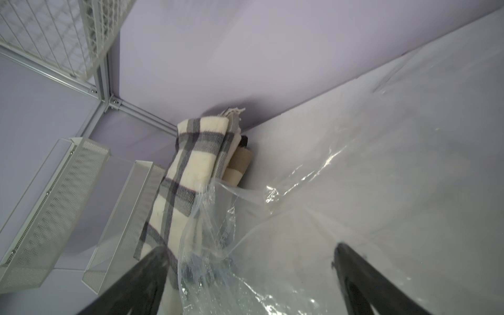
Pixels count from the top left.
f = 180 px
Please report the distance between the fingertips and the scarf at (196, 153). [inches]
About 13.0 inches straight-line.
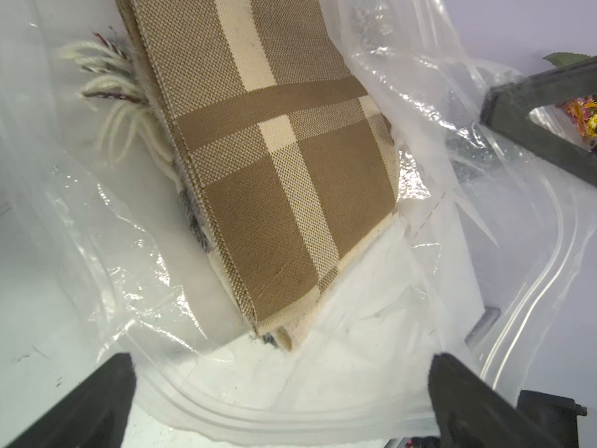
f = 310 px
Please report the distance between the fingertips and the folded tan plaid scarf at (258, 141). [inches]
About 5.9 inches straight-line.
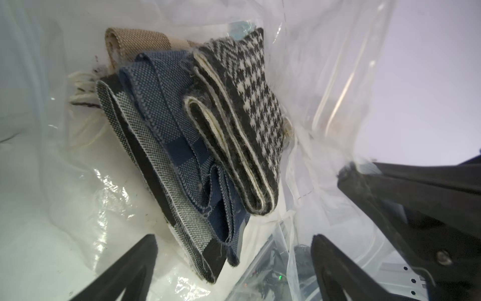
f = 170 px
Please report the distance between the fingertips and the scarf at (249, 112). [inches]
About 5.4 inches straight-line.
